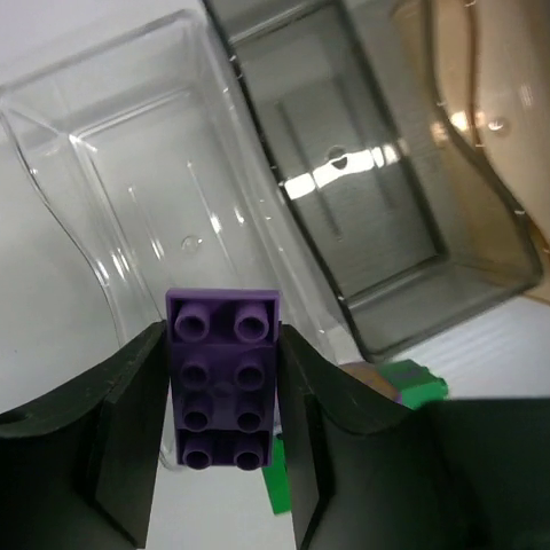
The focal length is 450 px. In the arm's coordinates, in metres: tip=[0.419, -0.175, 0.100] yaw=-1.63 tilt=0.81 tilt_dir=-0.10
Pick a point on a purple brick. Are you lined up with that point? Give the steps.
Purple brick: pixel (222, 338)
Where the gripper would land, going straight down: (221, 331)
Offset right in the image ≈ 0.001 m
Offset up in the image ≈ 0.001 m
Image right, in the arm's axes = (cos(yaw), sin(yaw)) = (cos(-1.63), sin(-1.63)) = (-0.059, -0.998)
Image up, in the arm's axes = (-sin(yaw), cos(yaw)) = (0.998, -0.059)
Move = offset right × image right + offset up × image up = 0.001 × (-0.059, -0.998) + 0.001 × (0.998, -0.059) = (0.001, -0.001) m
New position = tip + move = (0.419, -0.175) + (0.001, -0.001) = (0.420, -0.176) m
Distance to move = √(0.001² + (-0.001)²) = 0.001 m
Lined up (within 0.02 m)? 0.001 < 0.02, so yes
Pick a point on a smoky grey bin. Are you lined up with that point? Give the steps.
Smoky grey bin: pixel (375, 218)
Where the gripper would land, going straight down: (221, 331)
Offset right in the image ≈ 0.080 m
Offset up in the image ≈ 0.042 m
Image right, in the arm's axes = (cos(yaw), sin(yaw)) = (cos(-1.63), sin(-1.63)) = (-0.059, -0.998)
Image up, in the arm's axes = (-sin(yaw), cos(yaw)) = (0.998, -0.059)
Move = offset right × image right + offset up × image up = 0.080 × (-0.059, -0.998) + 0.042 × (0.998, -0.059) = (0.037, -0.082) m
New position = tip + move = (0.419, -0.175) + (0.037, -0.082) = (0.456, -0.257) m
Distance to move = √(0.037² + (-0.082)²) = 0.090 m
Lined up (within 0.02 m)? 0.090 ≥ 0.02, so no
